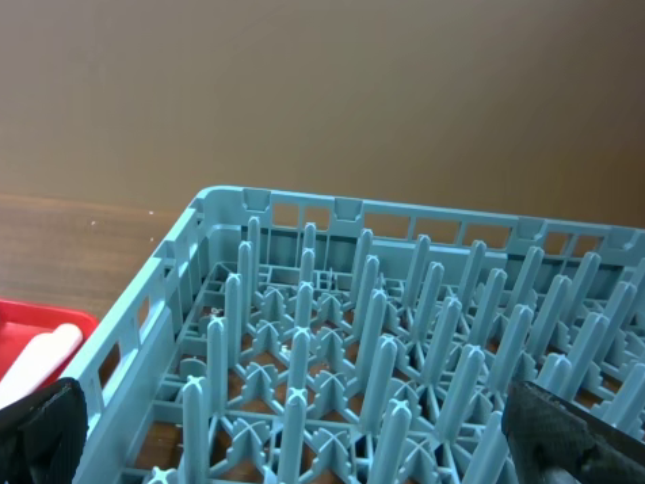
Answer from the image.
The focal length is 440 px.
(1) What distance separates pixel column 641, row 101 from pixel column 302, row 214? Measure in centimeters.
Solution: 44.7cm.
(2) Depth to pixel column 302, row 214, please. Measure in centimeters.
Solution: 45.5cm.
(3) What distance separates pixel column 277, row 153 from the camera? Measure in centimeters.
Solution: 59.0cm.
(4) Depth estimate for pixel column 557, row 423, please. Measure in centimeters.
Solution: 8.0cm.
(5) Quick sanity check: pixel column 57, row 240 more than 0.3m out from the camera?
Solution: Yes.
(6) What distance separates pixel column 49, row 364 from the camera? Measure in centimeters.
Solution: 32.3cm.
